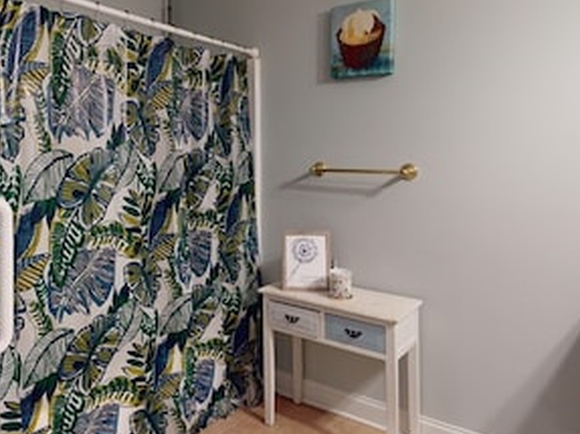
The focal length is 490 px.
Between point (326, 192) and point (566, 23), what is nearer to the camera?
point (566, 23)

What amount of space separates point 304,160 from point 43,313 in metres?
1.40

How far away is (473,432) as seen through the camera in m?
2.07

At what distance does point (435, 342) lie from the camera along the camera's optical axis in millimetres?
2150

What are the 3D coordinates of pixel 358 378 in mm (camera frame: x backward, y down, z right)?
(-2351, 779, 314)

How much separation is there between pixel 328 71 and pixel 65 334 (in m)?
1.63

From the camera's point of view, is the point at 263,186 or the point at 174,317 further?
the point at 263,186

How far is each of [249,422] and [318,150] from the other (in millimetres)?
1360

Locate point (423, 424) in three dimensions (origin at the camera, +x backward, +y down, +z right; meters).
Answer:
(-2.17, 0.92, 0.57)

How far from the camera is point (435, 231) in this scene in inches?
83.4

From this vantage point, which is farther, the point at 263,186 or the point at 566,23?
the point at 263,186

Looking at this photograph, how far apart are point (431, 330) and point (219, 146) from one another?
1277 mm

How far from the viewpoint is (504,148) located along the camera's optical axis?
1.97m

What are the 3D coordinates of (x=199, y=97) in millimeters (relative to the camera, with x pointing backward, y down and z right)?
(-2223, -547, -433)

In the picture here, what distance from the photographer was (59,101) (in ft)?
5.28

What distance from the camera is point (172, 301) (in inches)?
82.0

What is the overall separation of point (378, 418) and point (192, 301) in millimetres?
1028

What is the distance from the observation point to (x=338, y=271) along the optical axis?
2.17m

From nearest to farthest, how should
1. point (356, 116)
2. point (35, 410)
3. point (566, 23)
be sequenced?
point (35, 410) < point (566, 23) < point (356, 116)

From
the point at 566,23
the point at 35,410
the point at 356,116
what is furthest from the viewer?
the point at 356,116

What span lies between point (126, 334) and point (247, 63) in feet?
4.90

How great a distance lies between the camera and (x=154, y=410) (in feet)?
6.48

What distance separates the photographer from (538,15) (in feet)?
6.19
